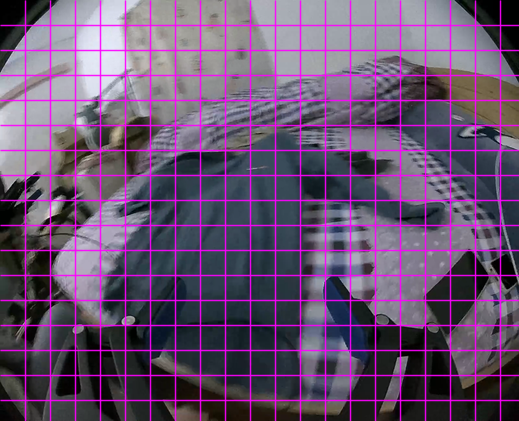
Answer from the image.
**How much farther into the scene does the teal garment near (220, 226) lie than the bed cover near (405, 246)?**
0.19 metres.

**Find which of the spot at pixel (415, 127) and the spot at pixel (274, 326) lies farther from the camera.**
The spot at pixel (415, 127).

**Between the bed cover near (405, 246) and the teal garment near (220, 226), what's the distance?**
0.38 metres.

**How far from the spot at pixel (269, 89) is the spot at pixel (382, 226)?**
1.25 metres.

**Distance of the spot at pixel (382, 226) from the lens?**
0.32 metres.

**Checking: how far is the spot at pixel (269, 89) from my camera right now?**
1.14 metres.

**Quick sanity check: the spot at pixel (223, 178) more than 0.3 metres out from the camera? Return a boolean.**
True

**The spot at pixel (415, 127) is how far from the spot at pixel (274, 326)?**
0.95 metres.

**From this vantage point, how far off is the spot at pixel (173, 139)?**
1.12 metres.

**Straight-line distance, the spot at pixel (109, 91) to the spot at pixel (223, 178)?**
1.98 metres.

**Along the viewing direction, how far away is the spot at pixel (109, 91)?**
1.29 metres.

